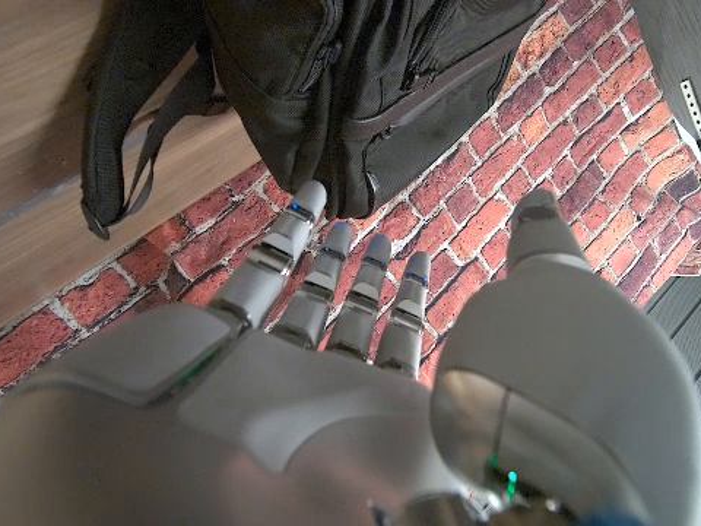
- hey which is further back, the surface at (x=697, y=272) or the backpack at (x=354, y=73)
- The surface at (x=697, y=272)
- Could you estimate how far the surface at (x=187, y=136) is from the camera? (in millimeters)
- Approx. 424 millimeters
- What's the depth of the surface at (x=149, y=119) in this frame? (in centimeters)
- Approx. 33.8 centimeters
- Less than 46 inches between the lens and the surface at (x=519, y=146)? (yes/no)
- Yes
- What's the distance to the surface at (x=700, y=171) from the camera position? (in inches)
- Approx. 34.4 inches
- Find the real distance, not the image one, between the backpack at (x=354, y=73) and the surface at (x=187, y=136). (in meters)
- Approx. 0.296 meters
